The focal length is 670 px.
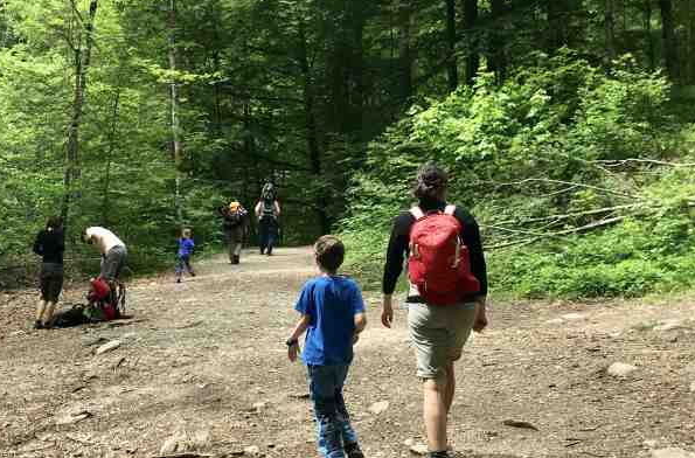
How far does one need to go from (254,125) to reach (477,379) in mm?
22177

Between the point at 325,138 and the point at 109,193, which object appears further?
the point at 325,138

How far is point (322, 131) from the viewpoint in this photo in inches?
1069

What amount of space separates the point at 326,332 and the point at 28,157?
15424mm

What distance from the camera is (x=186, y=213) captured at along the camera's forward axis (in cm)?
1852

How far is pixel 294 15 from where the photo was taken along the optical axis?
80.0 ft

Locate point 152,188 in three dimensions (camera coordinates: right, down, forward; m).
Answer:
(-5.13, -1.06, 17.23)

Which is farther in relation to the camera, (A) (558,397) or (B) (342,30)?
(B) (342,30)

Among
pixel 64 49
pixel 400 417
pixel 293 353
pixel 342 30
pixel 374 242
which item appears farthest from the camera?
pixel 342 30

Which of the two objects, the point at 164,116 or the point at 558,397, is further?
the point at 164,116

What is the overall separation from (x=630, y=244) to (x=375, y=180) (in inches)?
301

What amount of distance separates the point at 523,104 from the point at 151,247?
10.1 metres

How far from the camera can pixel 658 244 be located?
10401 millimetres

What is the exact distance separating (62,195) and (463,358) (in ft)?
39.1

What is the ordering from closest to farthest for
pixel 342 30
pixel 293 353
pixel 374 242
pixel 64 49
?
pixel 293 353
pixel 374 242
pixel 64 49
pixel 342 30

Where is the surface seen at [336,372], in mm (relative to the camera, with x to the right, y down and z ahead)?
(-72, 902, 4251)

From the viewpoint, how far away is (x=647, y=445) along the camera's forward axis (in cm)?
459

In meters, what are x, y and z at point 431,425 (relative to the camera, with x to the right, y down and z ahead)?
(0.50, 1.18, 4.10)

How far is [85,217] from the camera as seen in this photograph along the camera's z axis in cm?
1639

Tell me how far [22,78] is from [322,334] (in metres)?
16.6

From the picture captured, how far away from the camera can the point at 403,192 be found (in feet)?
51.7

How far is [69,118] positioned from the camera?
16900mm

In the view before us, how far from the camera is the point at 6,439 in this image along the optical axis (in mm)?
5845
